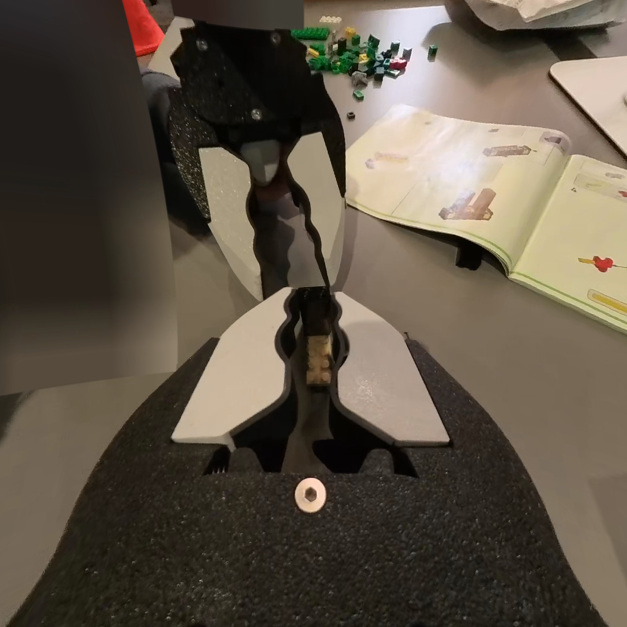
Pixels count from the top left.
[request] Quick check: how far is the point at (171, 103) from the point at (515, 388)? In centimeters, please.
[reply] 26.3 cm
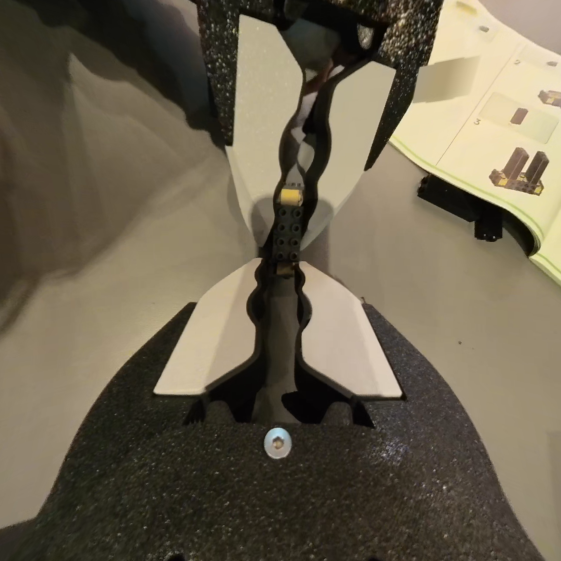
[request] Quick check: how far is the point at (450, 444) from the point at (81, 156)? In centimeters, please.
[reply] 21.9 cm
